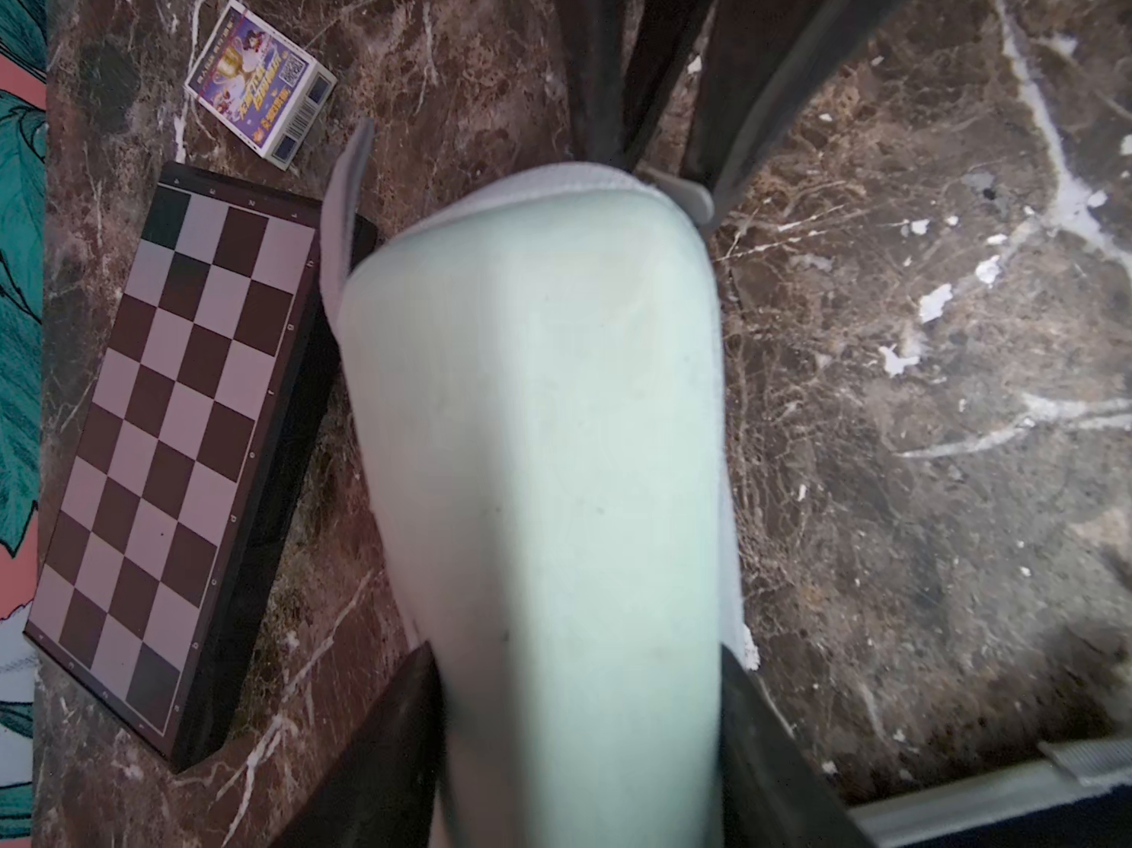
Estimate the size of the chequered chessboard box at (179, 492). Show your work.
Real span: about 27.9 cm
Endpoints: (113, 712), (271, 190)
Span in the image = sqrt((271 - 113)^2 + (712 - 190)^2) = 545 px
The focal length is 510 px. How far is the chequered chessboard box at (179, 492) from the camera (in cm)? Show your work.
Distance from the camera = focal length * real span / span in the image = 510 * 27.9 / 545 = 26.1 cm
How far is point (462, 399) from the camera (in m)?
0.079
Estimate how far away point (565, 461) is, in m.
0.074
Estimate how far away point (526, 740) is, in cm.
7.4
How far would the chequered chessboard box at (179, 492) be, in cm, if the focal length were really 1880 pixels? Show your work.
Distance from the camera = focal length * real span / span in the image = 1880 * 27.9 / 545 = 96.2 cm
